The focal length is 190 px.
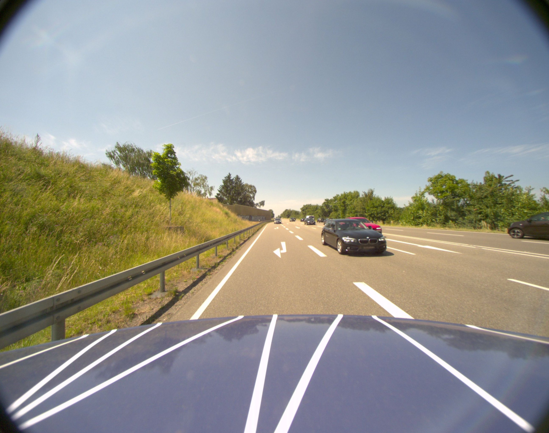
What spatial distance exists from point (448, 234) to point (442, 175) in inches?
540

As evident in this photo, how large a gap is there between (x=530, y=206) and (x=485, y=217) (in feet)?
14.3

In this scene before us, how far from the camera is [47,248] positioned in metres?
5.88

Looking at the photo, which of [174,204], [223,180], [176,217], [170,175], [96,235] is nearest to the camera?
[96,235]

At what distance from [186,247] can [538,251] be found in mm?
15077

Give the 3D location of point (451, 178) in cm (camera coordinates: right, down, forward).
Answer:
(2154, -488, 2366)

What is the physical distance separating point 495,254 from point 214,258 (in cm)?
1136

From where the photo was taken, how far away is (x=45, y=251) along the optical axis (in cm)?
566

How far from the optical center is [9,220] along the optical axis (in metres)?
5.87

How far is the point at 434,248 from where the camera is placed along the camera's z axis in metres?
9.20

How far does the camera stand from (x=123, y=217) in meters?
9.35

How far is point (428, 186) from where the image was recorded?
2604cm

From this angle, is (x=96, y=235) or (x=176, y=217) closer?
(x=96, y=235)

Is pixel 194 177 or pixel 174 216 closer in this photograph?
pixel 174 216

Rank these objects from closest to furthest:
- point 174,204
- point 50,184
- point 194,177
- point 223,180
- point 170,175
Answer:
point 50,184 < point 170,175 < point 174,204 < point 194,177 < point 223,180

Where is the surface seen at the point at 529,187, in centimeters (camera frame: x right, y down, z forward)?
(2299, -279, 1748)

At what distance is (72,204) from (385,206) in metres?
42.6

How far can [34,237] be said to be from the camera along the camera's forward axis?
5698 millimetres

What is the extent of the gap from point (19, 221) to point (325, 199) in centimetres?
7810

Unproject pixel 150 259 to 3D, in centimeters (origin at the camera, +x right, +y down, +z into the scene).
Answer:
(-485, 159, 746)

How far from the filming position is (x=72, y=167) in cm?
1064

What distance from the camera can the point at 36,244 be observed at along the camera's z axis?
233 inches

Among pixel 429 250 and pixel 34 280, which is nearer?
pixel 34 280
